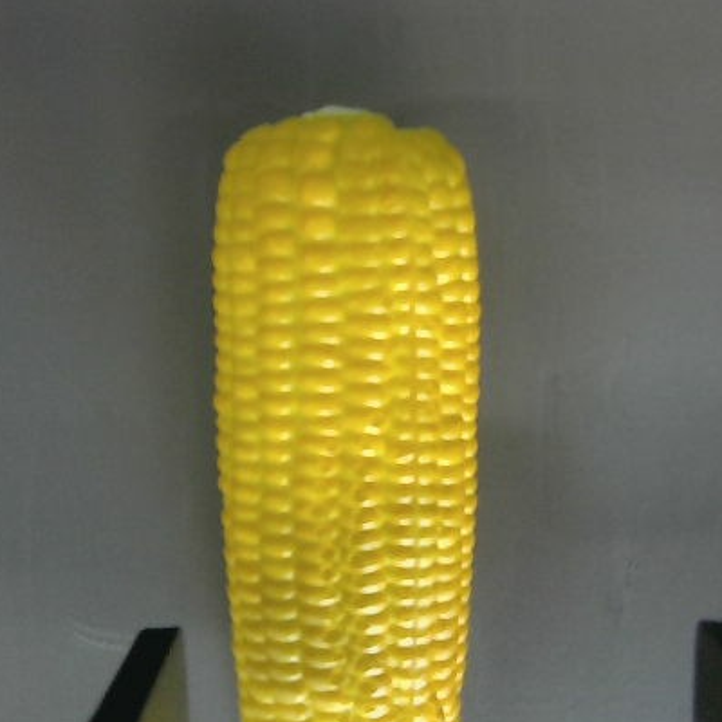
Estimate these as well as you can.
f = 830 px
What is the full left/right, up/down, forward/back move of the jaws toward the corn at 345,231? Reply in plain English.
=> 1.6 cm to the left, 7.8 cm up and 1.0 cm back to reach the corn at 345,231.
